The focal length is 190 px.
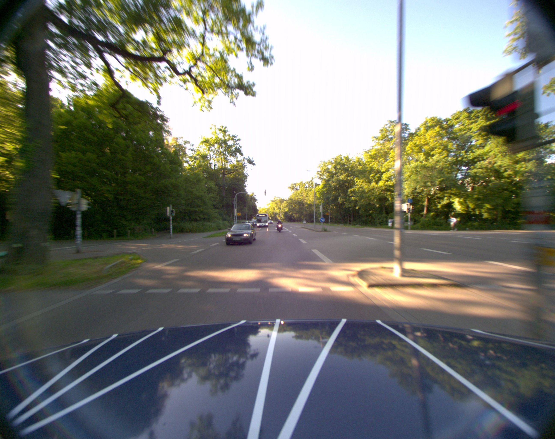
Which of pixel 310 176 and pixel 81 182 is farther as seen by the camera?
pixel 310 176

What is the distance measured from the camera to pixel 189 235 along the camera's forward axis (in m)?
22.0

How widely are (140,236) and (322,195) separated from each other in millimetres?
47176

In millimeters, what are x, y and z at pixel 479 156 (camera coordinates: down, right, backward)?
(-7668, 23709, -23005)

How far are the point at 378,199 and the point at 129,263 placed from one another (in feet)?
101

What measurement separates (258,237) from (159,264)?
1127 centimetres

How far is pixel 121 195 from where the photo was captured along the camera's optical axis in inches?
767

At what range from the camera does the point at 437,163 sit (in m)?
22.6

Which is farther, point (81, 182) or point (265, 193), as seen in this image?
point (265, 193)

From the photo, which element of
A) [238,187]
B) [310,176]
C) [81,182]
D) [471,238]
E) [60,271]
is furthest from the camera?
[310,176]

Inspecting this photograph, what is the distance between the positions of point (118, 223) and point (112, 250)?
9171 millimetres

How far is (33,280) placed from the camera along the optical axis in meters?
5.29

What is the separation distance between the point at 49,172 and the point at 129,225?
1589 cm

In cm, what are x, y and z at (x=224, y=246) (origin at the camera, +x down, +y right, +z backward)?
(164, -360, -1298)

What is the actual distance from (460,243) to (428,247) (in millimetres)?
2948

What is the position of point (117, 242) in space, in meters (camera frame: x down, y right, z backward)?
(1.78, -13.94, -16.85)

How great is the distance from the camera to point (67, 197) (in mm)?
9727

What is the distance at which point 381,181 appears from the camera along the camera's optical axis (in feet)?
104

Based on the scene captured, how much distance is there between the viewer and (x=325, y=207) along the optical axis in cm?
4893

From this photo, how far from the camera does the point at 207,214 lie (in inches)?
1177

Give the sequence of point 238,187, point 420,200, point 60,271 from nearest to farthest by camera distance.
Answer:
1. point 60,271
2. point 420,200
3. point 238,187

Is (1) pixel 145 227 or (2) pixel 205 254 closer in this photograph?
(2) pixel 205 254

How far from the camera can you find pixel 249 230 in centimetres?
1458
